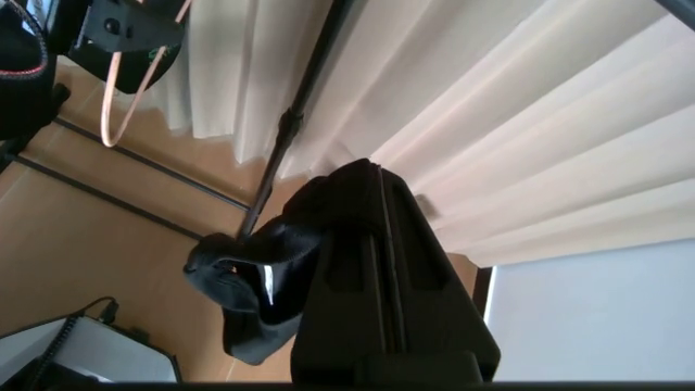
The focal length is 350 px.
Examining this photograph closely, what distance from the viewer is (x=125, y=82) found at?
692 millimetres

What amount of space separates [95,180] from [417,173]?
1051 mm

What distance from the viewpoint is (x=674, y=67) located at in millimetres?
554

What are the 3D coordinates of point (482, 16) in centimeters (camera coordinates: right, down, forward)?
(23.2, -30.4, 59.5)

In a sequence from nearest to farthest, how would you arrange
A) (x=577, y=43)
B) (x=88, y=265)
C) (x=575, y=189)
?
(x=577, y=43)
(x=575, y=189)
(x=88, y=265)

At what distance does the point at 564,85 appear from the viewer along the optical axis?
2.088 feet

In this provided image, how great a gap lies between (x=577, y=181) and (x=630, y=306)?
0.396 meters

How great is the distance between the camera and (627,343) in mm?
918

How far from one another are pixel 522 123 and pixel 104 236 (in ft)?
4.079

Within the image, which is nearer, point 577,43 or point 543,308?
point 577,43

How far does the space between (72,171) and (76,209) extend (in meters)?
0.131

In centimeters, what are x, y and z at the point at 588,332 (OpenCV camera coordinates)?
(70.6, 39.5, 102.3)

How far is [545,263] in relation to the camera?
1271mm

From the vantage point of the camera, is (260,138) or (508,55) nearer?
(508,55)

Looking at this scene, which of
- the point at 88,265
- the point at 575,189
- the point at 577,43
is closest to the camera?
the point at 577,43

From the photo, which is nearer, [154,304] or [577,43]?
[577,43]

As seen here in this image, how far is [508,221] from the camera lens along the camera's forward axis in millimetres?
1144

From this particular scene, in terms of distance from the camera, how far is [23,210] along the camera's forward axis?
1.075 meters

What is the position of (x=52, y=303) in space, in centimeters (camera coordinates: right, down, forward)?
(-85.6, 31.2, 103.1)

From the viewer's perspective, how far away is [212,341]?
114.5cm

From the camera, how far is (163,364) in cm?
86.7

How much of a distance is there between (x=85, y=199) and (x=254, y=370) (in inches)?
30.81

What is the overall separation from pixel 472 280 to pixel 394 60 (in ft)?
3.632
